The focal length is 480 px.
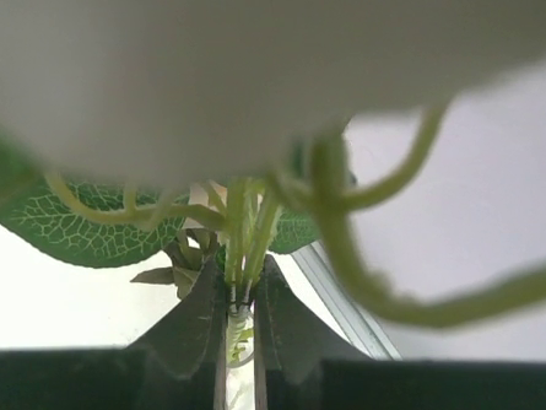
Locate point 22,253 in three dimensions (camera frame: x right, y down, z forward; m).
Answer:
(-0.266, 0.051, 0.492)

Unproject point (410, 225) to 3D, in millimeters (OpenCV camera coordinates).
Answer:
(118, 17, 418)

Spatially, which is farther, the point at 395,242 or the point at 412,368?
the point at 395,242

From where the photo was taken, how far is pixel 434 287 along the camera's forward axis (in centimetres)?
42.7

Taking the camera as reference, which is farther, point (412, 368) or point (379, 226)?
point (379, 226)

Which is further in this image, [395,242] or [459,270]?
[395,242]

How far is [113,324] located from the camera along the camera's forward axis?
1.517 feet

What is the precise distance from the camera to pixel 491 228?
13.76 inches

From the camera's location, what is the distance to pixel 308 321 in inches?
3.69

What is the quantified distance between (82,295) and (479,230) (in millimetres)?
371

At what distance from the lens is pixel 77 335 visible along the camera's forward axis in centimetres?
45.3

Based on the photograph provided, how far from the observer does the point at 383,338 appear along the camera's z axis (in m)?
0.503

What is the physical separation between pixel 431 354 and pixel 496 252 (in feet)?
0.550

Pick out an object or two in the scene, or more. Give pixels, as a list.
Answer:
- blurred pale bloom (222, 20)

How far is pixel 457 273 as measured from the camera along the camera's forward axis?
0.397m

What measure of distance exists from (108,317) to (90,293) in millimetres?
33

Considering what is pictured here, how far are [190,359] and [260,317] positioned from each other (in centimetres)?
2.5

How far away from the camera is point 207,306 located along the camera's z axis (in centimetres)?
10.0
